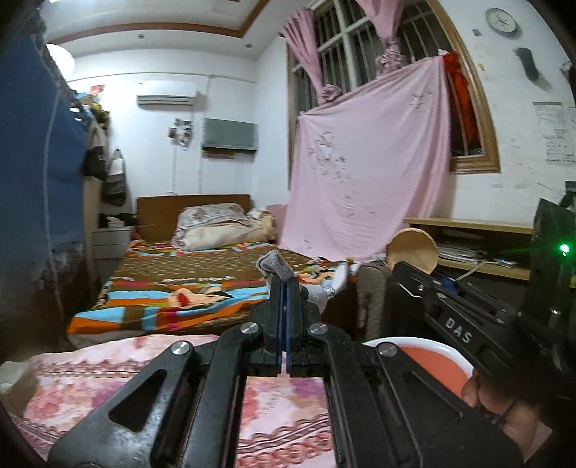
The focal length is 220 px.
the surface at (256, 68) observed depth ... 2.69 metres
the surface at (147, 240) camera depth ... 2.07 metres
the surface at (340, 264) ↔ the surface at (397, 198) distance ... 0.49 metres
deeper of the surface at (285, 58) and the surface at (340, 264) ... The surface at (285, 58)
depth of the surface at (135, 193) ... 2.10 metres
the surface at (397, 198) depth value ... 1.09 metres
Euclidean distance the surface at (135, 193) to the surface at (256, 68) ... 2.47 metres
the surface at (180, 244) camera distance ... 1.91 metres
